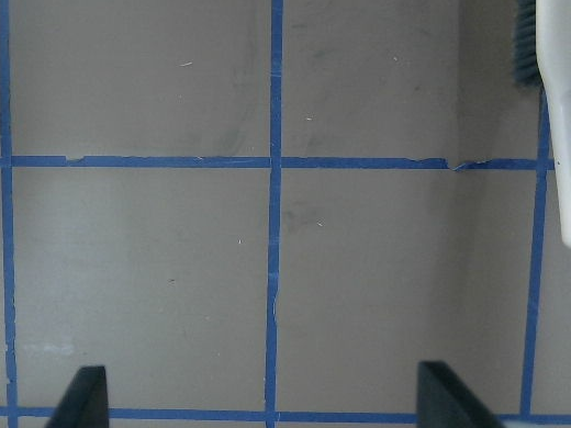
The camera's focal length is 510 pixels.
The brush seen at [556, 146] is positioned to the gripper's right.
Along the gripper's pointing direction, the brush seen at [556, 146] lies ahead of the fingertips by 24.2 cm.
